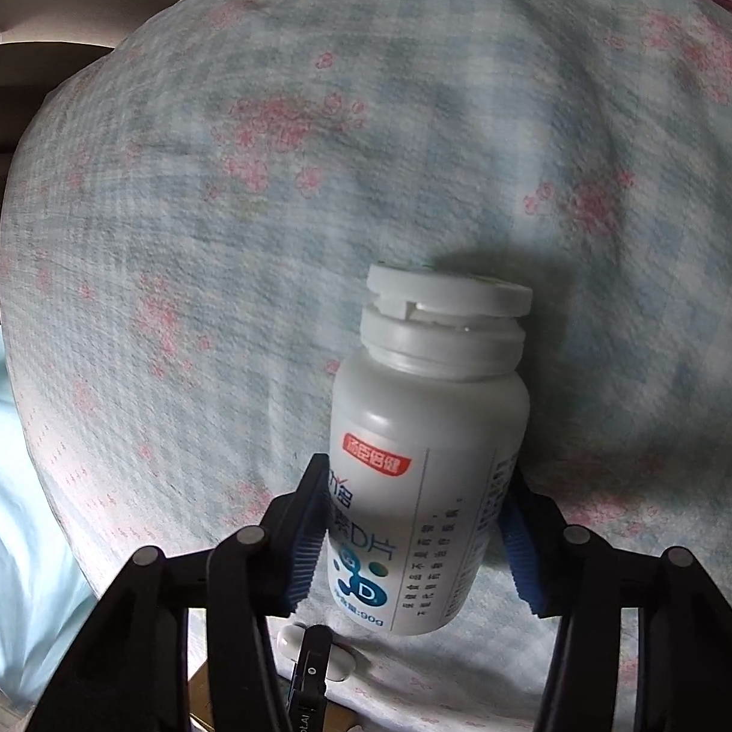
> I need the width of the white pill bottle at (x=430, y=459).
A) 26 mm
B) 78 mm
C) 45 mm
C
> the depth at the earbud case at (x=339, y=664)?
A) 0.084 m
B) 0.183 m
B
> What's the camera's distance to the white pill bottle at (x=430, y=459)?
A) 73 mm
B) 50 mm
A
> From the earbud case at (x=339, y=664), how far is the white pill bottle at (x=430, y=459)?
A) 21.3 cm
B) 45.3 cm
A
